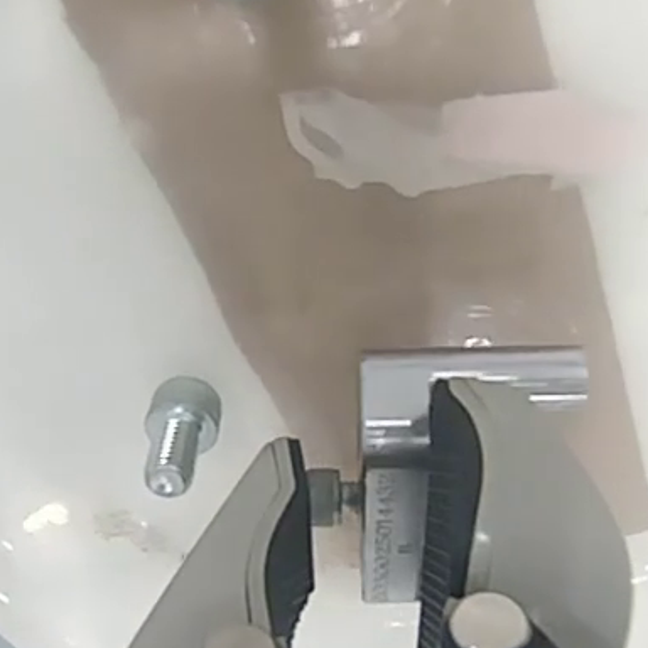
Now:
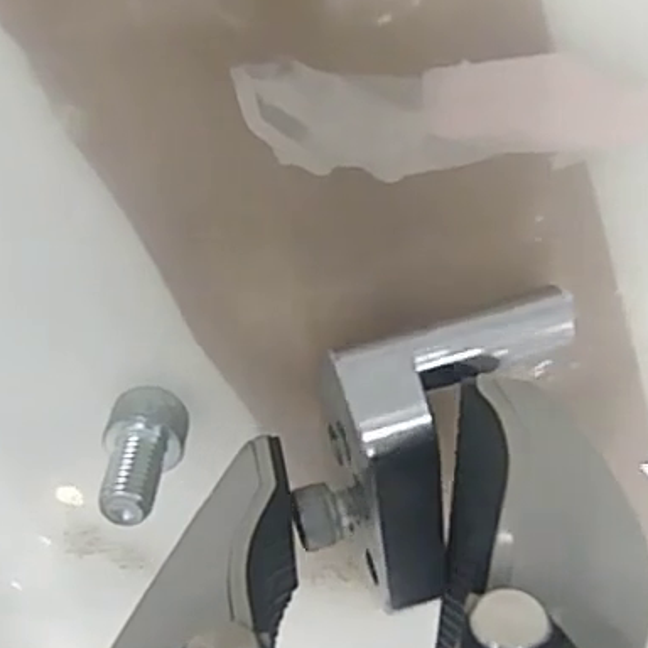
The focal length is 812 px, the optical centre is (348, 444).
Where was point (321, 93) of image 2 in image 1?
[356, 118]
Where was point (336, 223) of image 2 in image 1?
[362, 231]
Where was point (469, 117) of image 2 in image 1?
[481, 142]
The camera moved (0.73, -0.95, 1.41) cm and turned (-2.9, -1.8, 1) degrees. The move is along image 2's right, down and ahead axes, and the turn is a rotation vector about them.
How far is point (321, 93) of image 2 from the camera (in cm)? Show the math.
Match in image 1: (356, 118)
Lens distortion: small
Without the rotation = (356, 118) rotated by (2.9, 1.8, -1) degrees = (376, 69)
Shift in x = 376 − 321 = 55 px
Pixels from centre = 376 − 348 = 28 px
Depth = (focal length × move right − pixels from centre × move ahead) ÷ shift = (812 × 0.73 − 28 × 1.41) ÷ 55 = (592.76 − 39.48) ÷ 55 = 553.28 ÷ 55 = 10.1 cm
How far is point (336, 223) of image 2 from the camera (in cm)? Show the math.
Match in image 1: (362, 231)
Lens distortion: small
Without the rotation = (362, 231) rotated by (2.9, 1.8, -1) degrees = (384, 186)
Shift in x = 384 − 336 = 48 px
Pixels from centre = 384 − 348 = 36 px
Depth = (focal length × move right − pixels from centre × move ahead) ÷ shift = (812 × 0.73 − 36 × 1.41) ÷ 48 = (592.76 − 50.76) ÷ 48 = 542 ÷ 48 = 11.3 cm
